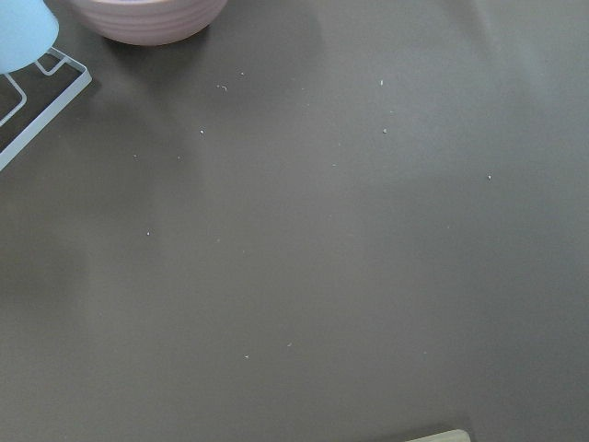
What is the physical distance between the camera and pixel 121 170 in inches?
15.22

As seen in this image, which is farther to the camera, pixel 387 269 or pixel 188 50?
pixel 188 50

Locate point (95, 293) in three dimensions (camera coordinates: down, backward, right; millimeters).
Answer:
(56, -346, -161)

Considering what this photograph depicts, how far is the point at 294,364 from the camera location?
344 mm

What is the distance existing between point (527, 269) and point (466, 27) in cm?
29.1

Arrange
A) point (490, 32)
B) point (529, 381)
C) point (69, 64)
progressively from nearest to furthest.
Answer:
point (529, 381) → point (69, 64) → point (490, 32)

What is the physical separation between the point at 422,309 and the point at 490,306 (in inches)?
2.50

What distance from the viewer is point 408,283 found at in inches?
14.95

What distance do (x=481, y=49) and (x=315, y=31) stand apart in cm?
19.3

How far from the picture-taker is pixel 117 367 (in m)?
0.329

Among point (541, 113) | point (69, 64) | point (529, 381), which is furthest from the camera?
point (541, 113)

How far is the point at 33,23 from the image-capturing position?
0.308 metres

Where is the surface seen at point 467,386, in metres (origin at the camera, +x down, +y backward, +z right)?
(0.135, -0.354, 0.142)

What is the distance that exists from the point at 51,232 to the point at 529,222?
43.6 cm

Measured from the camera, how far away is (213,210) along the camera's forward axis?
0.383m

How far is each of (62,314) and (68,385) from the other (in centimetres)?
5.4

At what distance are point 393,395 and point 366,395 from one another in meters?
0.022

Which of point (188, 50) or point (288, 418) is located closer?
point (288, 418)

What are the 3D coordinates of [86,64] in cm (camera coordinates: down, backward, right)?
(-15.7, -42.2, -20.6)

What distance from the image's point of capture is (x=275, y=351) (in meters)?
0.346

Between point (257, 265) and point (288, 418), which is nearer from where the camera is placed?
point (288, 418)

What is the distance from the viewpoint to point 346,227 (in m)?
0.392

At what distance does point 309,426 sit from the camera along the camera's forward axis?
329 millimetres
